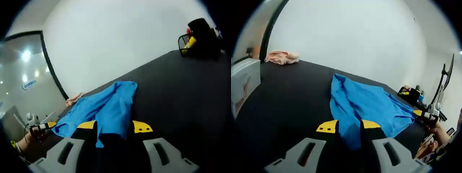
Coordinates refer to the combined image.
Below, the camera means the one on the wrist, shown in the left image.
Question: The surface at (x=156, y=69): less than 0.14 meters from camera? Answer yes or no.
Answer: no

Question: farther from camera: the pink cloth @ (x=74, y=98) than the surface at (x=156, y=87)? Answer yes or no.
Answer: yes

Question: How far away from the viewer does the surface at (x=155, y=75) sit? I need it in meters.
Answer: 0.253 meters

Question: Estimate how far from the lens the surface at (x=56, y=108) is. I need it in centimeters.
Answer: 76.7 centimeters

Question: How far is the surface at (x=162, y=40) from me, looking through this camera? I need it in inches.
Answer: 17.5 inches

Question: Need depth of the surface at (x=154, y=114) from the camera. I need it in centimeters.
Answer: 11.1 centimeters

